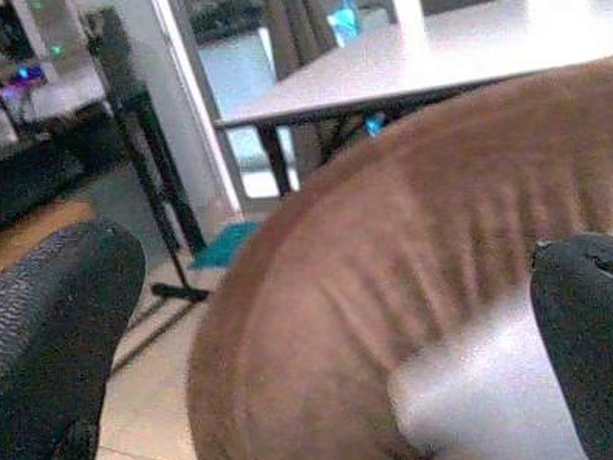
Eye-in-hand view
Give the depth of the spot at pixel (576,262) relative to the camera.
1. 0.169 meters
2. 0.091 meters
2
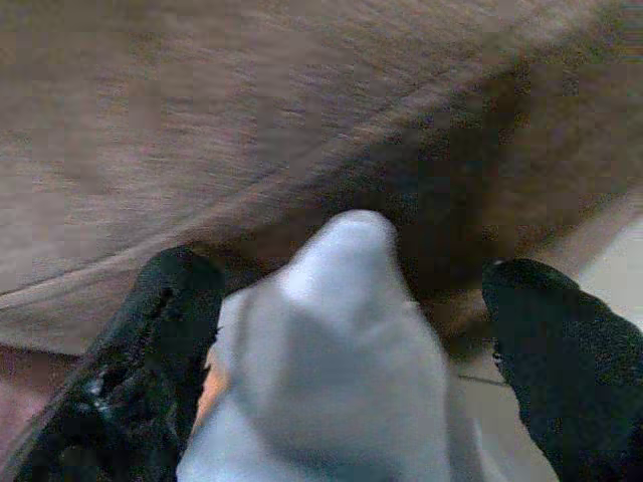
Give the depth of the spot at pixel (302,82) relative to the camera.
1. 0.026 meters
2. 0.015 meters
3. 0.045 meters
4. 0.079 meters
4
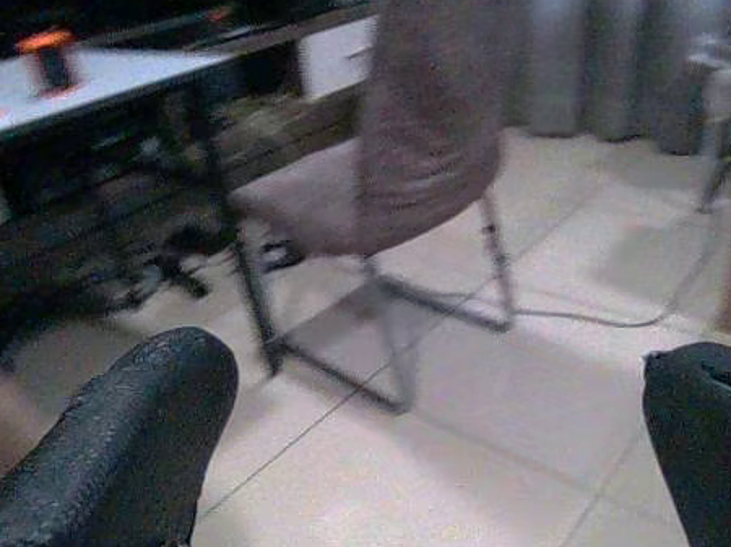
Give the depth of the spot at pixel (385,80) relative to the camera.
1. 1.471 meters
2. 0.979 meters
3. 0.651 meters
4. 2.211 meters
2
